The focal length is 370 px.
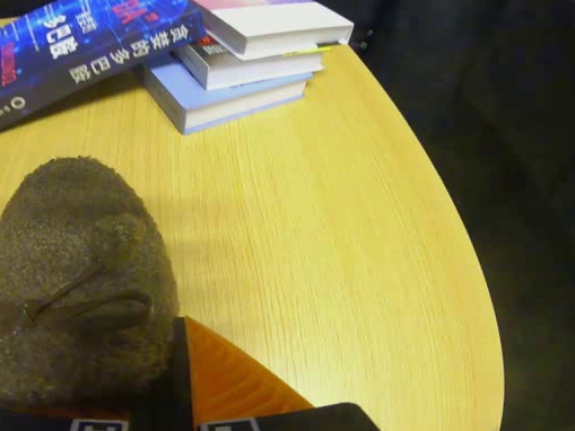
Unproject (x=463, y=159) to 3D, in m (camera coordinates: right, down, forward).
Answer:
(0.420, -0.129, 0.787)

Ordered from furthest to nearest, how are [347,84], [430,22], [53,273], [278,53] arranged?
1. [430,22]
2. [347,84]
3. [278,53]
4. [53,273]

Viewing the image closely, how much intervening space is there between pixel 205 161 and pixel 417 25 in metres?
0.682

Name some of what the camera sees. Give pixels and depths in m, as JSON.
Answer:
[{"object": "fuzzy brown shoe", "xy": [77, 266], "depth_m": 0.111}, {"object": "counter", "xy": [337, 230], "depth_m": 0.320}]

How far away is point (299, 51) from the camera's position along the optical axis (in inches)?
13.90

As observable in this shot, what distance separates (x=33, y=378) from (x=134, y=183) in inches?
9.19

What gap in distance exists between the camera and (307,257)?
0.295 m

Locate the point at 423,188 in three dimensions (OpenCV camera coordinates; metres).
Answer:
(0.148, -0.028, 0.382)

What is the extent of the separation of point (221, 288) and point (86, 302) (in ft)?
0.525

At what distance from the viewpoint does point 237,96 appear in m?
0.339

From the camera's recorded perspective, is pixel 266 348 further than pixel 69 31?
No

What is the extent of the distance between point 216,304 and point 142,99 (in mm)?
253

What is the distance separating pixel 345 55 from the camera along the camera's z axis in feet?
1.692

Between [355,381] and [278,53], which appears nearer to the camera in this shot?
[355,381]

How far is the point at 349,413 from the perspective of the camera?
0.079 m

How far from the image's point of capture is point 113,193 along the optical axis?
142 mm

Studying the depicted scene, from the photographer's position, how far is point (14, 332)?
8.8 cm

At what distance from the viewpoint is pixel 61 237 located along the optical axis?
0.378 feet
